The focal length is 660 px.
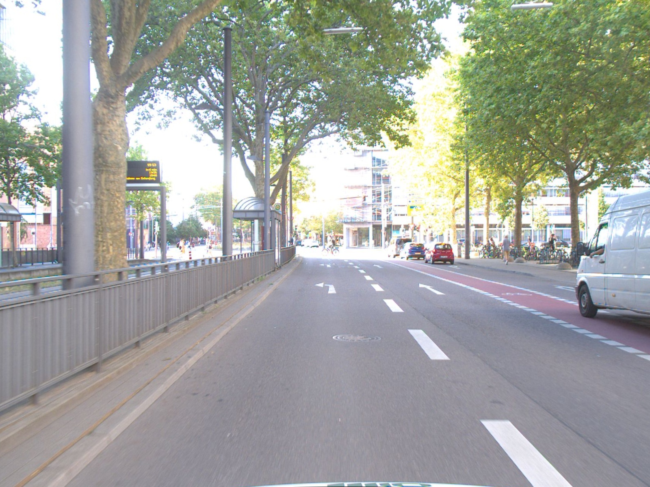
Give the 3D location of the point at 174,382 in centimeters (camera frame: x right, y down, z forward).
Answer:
(-157, 139, 691)

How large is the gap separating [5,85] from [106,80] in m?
24.8

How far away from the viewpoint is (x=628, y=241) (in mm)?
12194

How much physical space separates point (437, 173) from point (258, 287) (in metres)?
41.2

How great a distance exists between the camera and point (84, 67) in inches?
269

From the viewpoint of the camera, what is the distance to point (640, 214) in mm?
11912

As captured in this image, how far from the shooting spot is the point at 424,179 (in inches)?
2283

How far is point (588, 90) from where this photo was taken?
29501 mm

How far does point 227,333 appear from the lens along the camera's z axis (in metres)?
10.7

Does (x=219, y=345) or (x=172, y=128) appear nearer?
(x=219, y=345)

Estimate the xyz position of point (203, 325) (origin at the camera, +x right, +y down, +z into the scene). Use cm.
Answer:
(-206, 133, 1123)

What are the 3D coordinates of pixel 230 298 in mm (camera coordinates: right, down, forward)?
(-2227, 1230, 15530)

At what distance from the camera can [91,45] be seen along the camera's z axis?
6913 millimetres

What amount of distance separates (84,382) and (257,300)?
10.0 m

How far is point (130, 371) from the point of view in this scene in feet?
23.5

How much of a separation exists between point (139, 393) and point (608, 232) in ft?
34.2

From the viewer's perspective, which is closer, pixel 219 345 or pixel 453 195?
pixel 219 345

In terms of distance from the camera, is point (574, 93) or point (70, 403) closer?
point (70, 403)

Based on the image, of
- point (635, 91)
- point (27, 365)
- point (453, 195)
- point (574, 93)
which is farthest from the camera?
point (453, 195)

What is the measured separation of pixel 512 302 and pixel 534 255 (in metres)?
32.4

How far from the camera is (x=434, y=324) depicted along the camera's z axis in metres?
12.3

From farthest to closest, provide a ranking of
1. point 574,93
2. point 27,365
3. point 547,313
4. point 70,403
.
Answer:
point 574,93 → point 547,313 → point 70,403 → point 27,365

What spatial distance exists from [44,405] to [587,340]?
8419 mm
